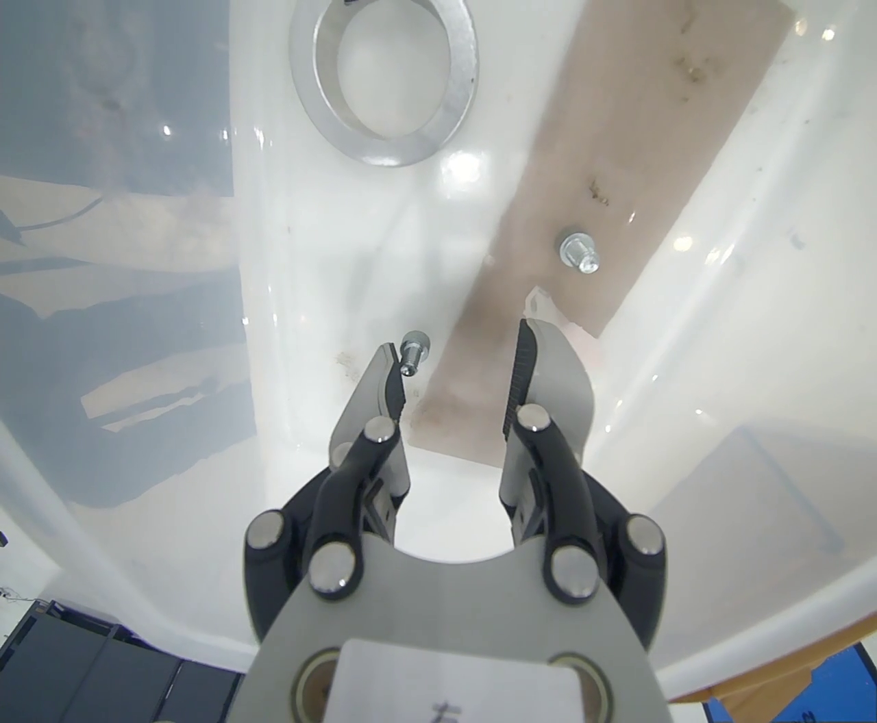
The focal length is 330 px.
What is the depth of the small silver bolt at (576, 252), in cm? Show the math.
Real size ≈ 1.2 cm
Edges: (559, 252), (597, 252)
Size in pixels = 597 - 559 = 38 px
Distance = focal length × real size / size in pixels = 330 × 1.2 / 38 = 10.4 cm
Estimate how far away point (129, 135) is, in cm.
9.3
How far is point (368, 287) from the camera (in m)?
0.132
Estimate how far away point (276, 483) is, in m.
0.213
